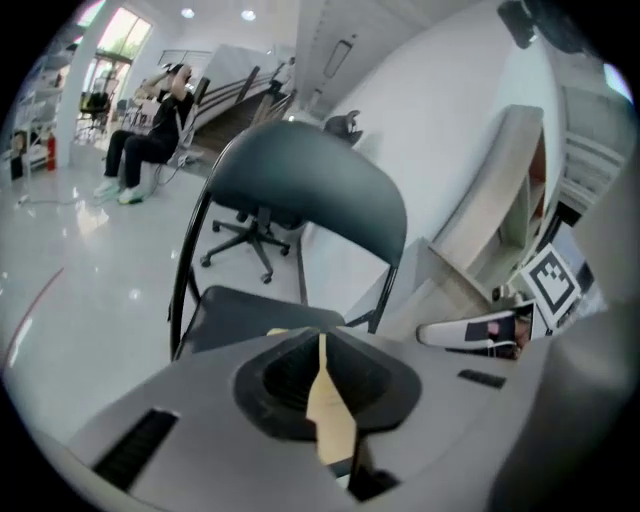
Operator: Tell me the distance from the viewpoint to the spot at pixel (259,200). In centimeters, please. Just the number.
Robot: 23.0
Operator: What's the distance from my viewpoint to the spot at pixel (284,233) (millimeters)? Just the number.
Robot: 1454
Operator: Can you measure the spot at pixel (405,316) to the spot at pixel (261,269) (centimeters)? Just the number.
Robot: 85.9
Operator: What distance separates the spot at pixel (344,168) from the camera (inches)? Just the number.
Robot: 10.5
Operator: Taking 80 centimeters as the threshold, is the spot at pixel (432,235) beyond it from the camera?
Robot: no
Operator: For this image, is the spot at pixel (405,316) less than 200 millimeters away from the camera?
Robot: no
